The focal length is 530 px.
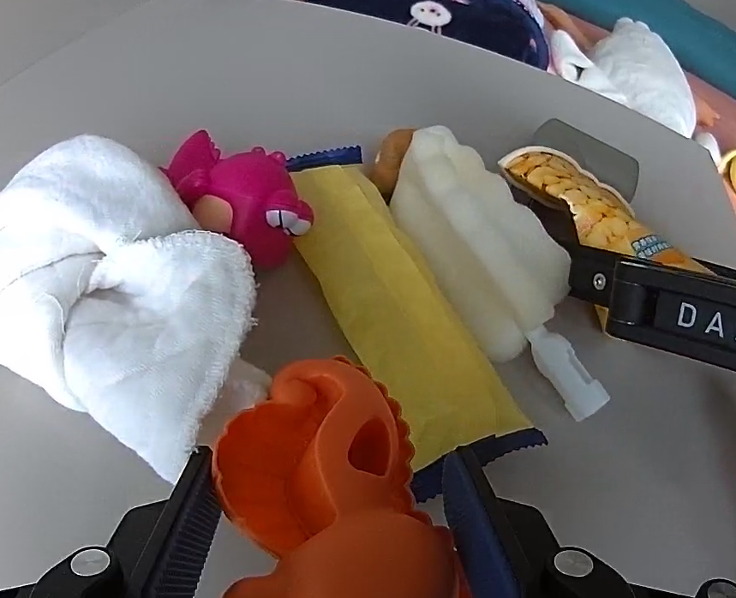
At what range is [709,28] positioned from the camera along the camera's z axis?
4.803 ft

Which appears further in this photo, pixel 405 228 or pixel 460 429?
pixel 405 228

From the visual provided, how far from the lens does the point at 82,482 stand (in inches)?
5.12

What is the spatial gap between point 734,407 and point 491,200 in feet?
0.493

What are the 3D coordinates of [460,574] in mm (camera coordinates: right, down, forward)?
(19, 54, 93)

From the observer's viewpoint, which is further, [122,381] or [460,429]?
[460,429]

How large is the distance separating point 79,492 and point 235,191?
10.6 centimetres

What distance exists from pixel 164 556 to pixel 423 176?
0.143 m

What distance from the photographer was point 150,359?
0.118 meters

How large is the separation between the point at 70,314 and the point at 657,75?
114.4 centimetres

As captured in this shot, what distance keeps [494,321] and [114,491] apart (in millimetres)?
127

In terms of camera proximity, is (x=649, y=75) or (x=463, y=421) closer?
(x=463, y=421)

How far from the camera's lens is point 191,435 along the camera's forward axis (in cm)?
10.9

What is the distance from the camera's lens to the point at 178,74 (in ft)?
0.945

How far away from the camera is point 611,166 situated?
0.241 meters

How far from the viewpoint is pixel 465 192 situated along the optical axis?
170mm

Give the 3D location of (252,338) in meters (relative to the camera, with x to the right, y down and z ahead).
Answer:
(-0.038, 0.013, 0.173)

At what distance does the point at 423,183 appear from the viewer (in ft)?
0.582

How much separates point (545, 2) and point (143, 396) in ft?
6.191

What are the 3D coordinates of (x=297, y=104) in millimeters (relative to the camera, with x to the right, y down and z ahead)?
(-38, -109, 280)

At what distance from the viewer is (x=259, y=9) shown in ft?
1.240

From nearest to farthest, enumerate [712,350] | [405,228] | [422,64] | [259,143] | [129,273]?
1. [712,350]
2. [129,273]
3. [405,228]
4. [259,143]
5. [422,64]

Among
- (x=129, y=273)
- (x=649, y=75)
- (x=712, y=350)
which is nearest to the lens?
(x=712, y=350)
